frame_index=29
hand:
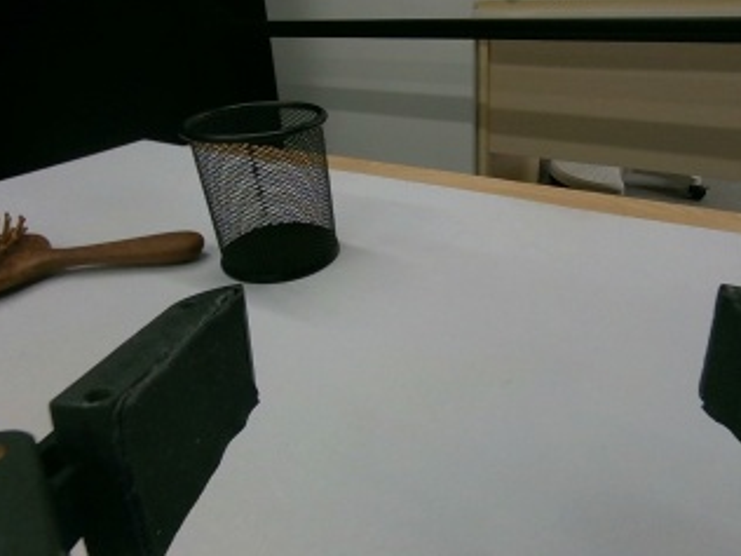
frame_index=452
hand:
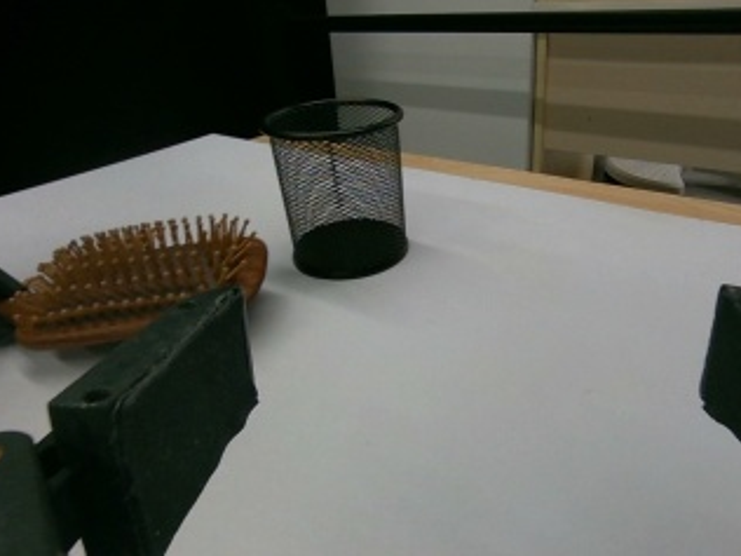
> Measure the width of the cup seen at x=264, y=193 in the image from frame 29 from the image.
76 mm
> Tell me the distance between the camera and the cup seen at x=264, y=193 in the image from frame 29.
304 mm
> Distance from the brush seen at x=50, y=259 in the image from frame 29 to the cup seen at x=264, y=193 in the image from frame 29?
167 mm
